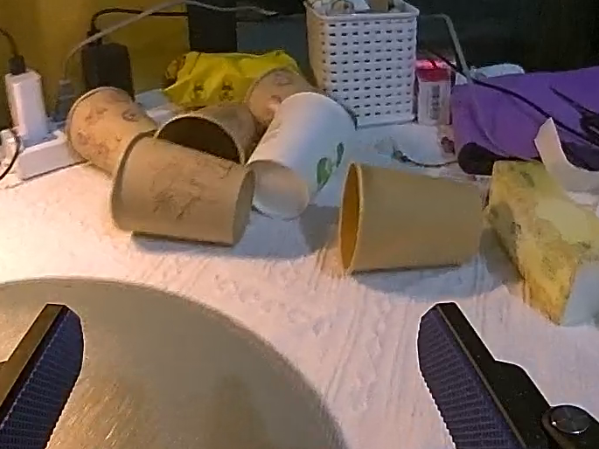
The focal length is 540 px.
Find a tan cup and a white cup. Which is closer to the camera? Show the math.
Tan cup: pixel (407, 217), depth ~ 30.0 cm
White cup: pixel (302, 151), depth ~ 37.7 cm
Comparison: 30.0 < 37.7
Closer to the camera: tan cup
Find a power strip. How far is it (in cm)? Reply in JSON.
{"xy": [34, 134], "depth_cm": 47.7}
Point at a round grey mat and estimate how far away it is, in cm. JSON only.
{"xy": [127, 431], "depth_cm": 22.5}
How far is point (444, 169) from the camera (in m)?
0.44
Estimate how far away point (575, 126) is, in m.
0.43
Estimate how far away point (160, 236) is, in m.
0.38
